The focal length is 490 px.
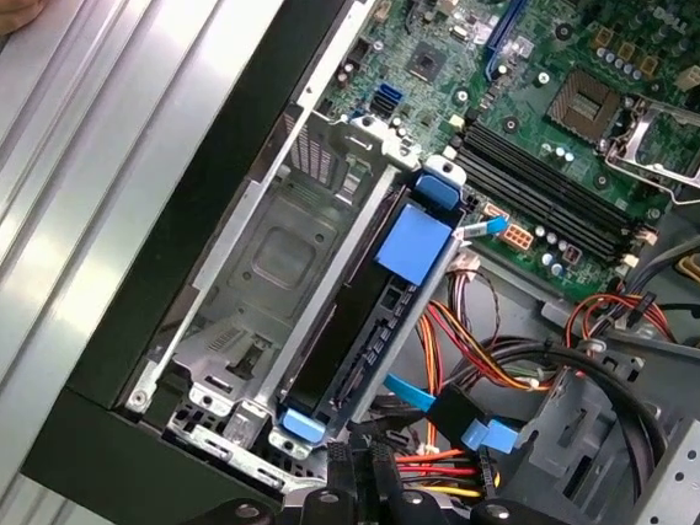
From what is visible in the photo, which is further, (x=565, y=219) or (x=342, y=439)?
(x=565, y=219)

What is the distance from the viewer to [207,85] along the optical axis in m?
0.343

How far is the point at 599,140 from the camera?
0.341 meters

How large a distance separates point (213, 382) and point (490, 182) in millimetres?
225

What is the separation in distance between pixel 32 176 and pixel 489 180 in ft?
1.037

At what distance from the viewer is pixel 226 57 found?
1.131 ft

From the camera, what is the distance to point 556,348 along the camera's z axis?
0.296 metres

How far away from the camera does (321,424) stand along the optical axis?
18.7cm

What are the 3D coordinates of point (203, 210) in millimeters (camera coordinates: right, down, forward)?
(-51, -18, 169)

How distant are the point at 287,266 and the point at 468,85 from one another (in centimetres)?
17.5

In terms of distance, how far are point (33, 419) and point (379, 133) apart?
0.319 meters

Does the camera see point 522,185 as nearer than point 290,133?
No

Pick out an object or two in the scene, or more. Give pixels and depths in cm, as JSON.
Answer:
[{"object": "disk", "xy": [363, 315], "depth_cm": 19.3}, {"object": "motherboard", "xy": [530, 86], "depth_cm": 34.0}, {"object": "metal drive cage", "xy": [254, 271], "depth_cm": 33.8}]

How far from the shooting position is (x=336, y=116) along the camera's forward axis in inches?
12.97

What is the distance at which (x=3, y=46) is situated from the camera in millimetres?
331

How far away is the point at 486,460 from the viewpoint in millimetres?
178

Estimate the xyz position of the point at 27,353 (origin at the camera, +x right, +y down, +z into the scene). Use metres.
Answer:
(-0.228, 0.064, 0.331)

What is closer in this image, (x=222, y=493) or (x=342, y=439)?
(x=222, y=493)
